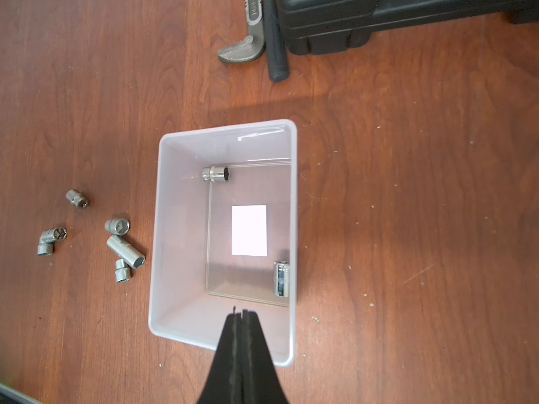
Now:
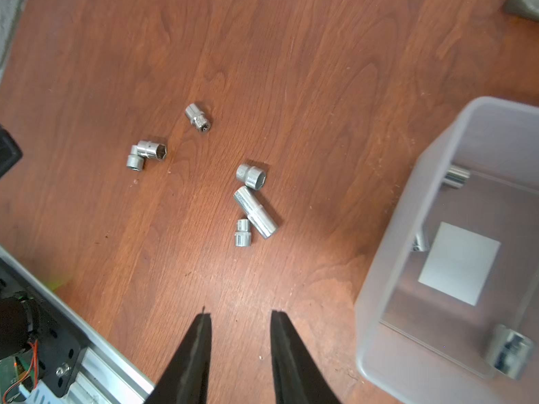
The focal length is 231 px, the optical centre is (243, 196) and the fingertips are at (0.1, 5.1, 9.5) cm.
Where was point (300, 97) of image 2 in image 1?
[136, 158]
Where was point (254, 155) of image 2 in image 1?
[119, 209]
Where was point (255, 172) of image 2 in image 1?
[115, 222]
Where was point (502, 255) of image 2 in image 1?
[269, 213]
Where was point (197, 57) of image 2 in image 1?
[71, 156]
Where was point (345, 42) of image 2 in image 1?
[151, 113]
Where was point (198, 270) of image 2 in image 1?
[105, 314]
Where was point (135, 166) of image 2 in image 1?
[45, 252]
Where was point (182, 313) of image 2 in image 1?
[102, 356]
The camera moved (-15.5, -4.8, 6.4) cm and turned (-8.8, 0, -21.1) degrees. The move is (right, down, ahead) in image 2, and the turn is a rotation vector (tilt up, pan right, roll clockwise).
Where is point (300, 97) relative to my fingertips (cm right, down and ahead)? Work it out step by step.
In image 1: (136, 158)
Lens distortion: small
With the camera's turn undone = (136, 158) rotated by (8.8, 0, 21.1) degrees = (159, 82)
Shift in x = 159 - 300 = -141 px
Pixels from centre = 159 - 243 = -84 px
Depth = (focal length * move right - pixels from centre * move ahead) / shift = (231 * (-15.5) - (-84) * 6.4) / (-141) = (-3580.5 - (-537.6)) / (-141) = -3042.9 / (-141) = 21.6 cm
Right of the camera ≈ 5.3 cm
Down from the camera ≈ -8.7 cm
From the fingertips = (right, down, depth) - fingertips = (5.3, -8.7, 21.6) - (0.1, 5.1, 9.5) = (5.2, -13.8, 12.1) cm
Between the fingers? no
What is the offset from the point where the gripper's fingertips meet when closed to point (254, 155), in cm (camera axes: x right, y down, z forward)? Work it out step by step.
In image 1: (119, 209)
Lens distortion: small
With the camera's turn undone = (119, 209) rotated by (8.8, 0, 21.1) degrees = (127, 128)
Shift in x = 127 - 254 = -127 px
Pixels from centre = 127 - 243 = -116 px
Depth = (focal length * move right - pixels from centre * move ahead) / shift = (231 * (-15.5) - (-116) * 6.4) / (-127) = (-3580.5 - (-742.4)) / (-127) = -2838.1 / (-127) = 22.3 cm
Right of the camera ≈ 1.1 cm
Down from the camera ≈ -3.8 cm
From the fingertips = (right, down, depth) - fingertips = (1.1, -3.8, 22.3) - (0.1, 5.1, 9.5) = (1.0, -8.9, 12.8) cm
Between the fingers? no
